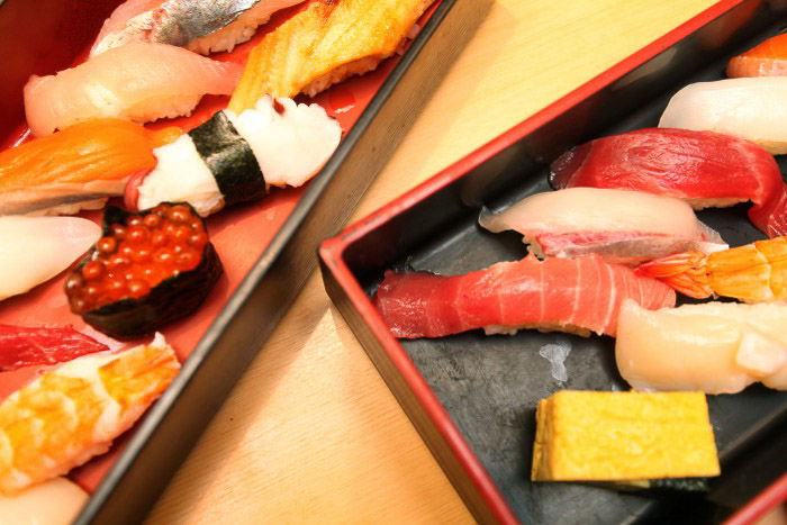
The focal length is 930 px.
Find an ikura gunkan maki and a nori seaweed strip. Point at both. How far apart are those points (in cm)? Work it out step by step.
Ikura gunkan maki: pixel (144, 271), depth ≈ 25.9 cm
Nori seaweed strip: pixel (229, 160), depth ≈ 28.1 cm
Gap across the image ≈ 3.9 cm
Depth gap = 28.1 − 25.9 = 2.2 cm
Total distance = √(gap across the image² + depth gap²) = √(3.9² + 2.2²) = 4.5 cm
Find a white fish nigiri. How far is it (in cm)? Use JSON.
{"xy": [605, 224], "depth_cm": 27.8}
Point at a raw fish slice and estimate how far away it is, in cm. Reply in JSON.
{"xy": [516, 298], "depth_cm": 26.9}
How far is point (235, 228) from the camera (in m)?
0.293
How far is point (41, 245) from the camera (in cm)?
27.6
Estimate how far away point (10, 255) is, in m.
0.272
